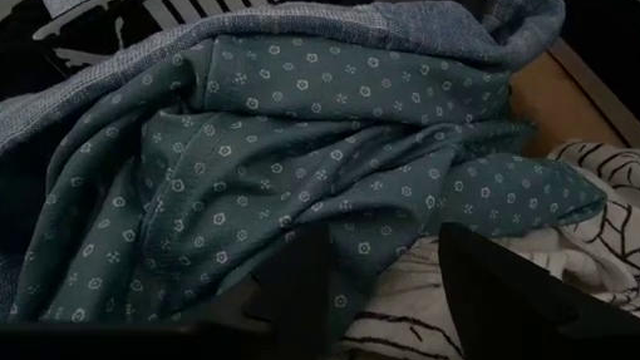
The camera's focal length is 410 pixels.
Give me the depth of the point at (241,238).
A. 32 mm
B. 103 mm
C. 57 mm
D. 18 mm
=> B
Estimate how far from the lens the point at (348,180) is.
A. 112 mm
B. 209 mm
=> A
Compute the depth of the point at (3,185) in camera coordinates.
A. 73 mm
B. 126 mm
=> B
